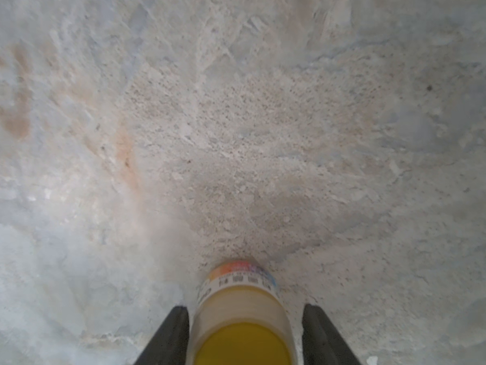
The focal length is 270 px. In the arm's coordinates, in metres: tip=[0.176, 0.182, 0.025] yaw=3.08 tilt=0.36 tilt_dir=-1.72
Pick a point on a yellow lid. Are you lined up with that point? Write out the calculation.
Yellow lid: pixel (242, 330)
Spot straight below the gripper: (247, 316)
Error right in the image ≈ -0.001 m
Error up in the image ≈ 0.007 m (measured parallel to the ground, though from here the point appears below the landing spot)
Image right, in the arm's axes = (cos(yaw), sin(yaw)) = (cos(3.08), sin(3.08)) = (-0.998, 0.062)
Image up, in the arm's axes = (-sin(yaw), cos(yaw)) = (-0.062, -0.998)
Move = error right · image right + error up · image up = -0.001 · (-0.998, 0.062) + 0.007 · (-0.062, -0.998) = (0.001, -0.007) m
New position = tip + move = (0.176, 0.182) + (0.001, -0.007) = (0.177, 0.175) m
Length of the move = √(0.001² + (-0.007)²) = 0.007 m
Lined up (within 0.02 m)? 0.007 < 0.02, so yes
